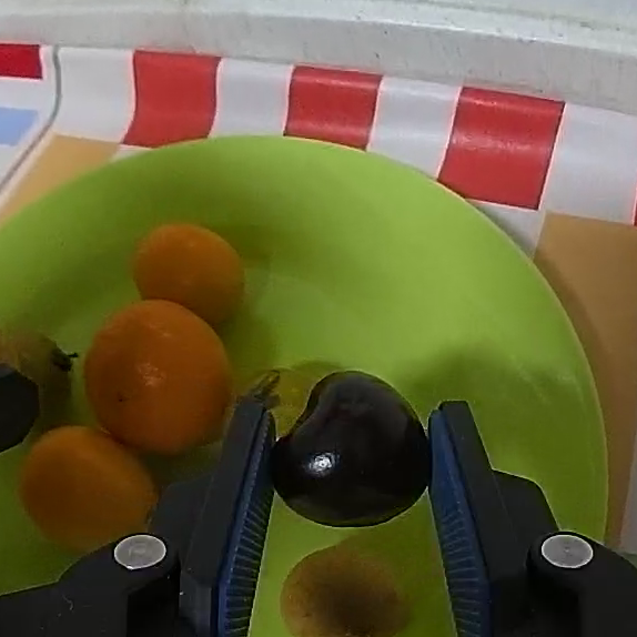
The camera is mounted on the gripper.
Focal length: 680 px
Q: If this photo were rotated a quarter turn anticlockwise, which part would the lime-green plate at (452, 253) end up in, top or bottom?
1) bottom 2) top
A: 2)
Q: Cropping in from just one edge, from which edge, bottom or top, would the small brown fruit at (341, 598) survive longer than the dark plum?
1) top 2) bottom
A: 1)
